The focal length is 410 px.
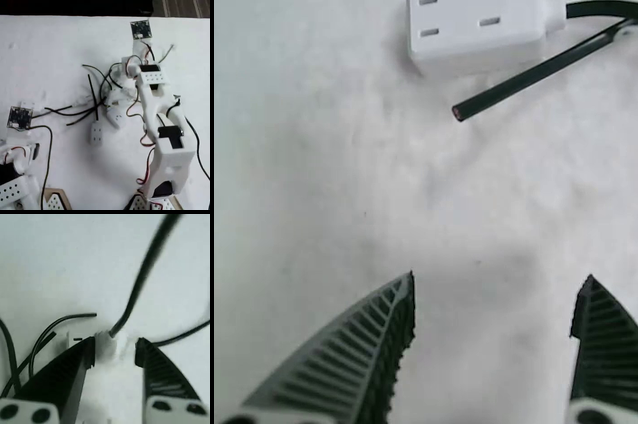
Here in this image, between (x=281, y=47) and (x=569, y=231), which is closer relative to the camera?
(x=569, y=231)

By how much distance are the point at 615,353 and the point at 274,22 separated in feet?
0.615

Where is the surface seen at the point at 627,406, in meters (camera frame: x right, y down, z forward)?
(0.038, 0.036, 0.076)

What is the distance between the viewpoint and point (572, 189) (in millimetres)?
142

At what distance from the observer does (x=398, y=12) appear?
168mm

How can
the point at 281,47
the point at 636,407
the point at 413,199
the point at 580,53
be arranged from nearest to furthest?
the point at 636,407 < the point at 580,53 < the point at 413,199 < the point at 281,47

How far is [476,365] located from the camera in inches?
5.80

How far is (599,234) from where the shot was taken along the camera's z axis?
13.8 centimetres

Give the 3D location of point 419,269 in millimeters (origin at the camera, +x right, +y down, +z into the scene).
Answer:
(-3, 22, 157)

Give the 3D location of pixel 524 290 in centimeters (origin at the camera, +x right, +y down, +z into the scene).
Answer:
(3.5, 2.8, 14.4)

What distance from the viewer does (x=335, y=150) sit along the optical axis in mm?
172

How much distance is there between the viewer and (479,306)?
0.149 meters

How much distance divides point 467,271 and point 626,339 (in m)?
0.066

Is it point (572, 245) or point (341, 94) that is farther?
point (341, 94)

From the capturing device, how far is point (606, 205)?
0.138m

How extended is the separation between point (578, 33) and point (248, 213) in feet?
0.498

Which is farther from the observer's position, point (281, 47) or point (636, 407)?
point (281, 47)

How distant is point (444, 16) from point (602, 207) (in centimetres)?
8.5

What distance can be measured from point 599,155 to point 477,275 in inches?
2.38

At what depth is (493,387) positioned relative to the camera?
14.5 centimetres

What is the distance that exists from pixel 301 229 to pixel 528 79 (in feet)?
0.354

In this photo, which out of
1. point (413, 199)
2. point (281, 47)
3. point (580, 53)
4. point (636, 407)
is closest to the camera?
point (636, 407)

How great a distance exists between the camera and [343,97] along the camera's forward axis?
17.3 cm
